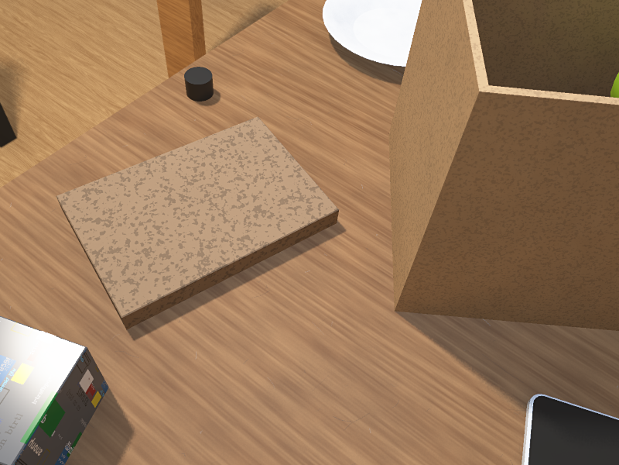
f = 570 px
**Which one is closer to the lens, the box at (194, 218) or the cylinder at (199, 84), in this image?**
the box

**How much further away from here is point (394, 215) than point (432, 265)?**
9.2 cm

**Is point (559, 262) or point (557, 80) the nearer one?**
point (559, 262)

**Assess if point (596, 310) is at a larger distance from the camera than point (92, 151). Write 1 for yes and 0 for no.**
0

**Judging from the image, how far is the cylinder at (199, 84) from the box at (194, 218)?**
16.7 cm

**Point (144, 128): less than 40 cm from camera? Write 1 for yes and 0 for no.**
0

